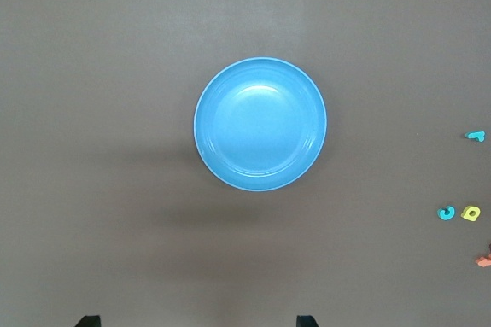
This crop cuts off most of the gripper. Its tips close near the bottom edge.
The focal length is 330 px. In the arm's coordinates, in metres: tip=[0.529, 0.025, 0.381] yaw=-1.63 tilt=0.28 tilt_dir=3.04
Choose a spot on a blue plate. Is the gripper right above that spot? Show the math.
Blue plate: pixel (261, 123)
Spot straight below the gripper: (215, 149)
Gap right in the picture ≈ 0.071 m
Gap up in the picture ≈ 0.038 m
Picture right, in the arm's axes = (cos(yaw), sin(yaw)) = (cos(-1.63), sin(-1.63)) = (-0.059, -0.998)
Picture up, in the arm's axes = (-sin(yaw), cos(yaw)) = (0.998, -0.059)
Move = gap right × picture right + gap up × picture up = 0.071 × (-0.059, -0.998) + 0.038 × (0.998, -0.059) = (0.034, -0.073) m
Target = tip + move = (0.529, 0.025) + (0.034, -0.073) = (0.563, -0.048) m
Distance to move = √(0.034² + (-0.073)²) = 0.081 m
Lined up (within 0.02 m)? 0.081 ≥ 0.02, so no
